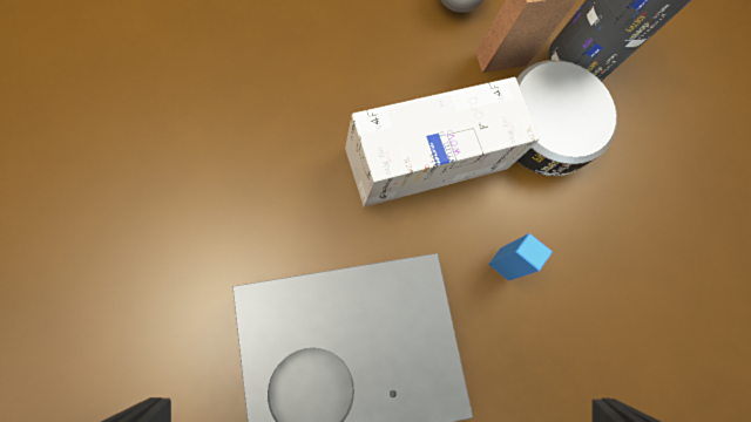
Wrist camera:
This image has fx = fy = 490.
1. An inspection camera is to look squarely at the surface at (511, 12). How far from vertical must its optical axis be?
approx. 90°
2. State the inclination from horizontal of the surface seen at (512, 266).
approx. 90°
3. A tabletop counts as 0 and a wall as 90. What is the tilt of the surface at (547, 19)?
approx. 90°
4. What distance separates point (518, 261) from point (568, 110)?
approx. 125 mm
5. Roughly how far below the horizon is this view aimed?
approx. 73°
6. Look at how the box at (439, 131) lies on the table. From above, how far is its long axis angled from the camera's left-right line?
approx. 17°
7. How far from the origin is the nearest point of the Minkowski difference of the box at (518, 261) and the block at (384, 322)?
approx. 48 mm
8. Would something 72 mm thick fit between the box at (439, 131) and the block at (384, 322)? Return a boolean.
false
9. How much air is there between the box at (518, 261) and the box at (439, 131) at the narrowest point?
approx. 57 mm
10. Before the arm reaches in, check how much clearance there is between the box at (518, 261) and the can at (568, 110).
approx. 67 mm
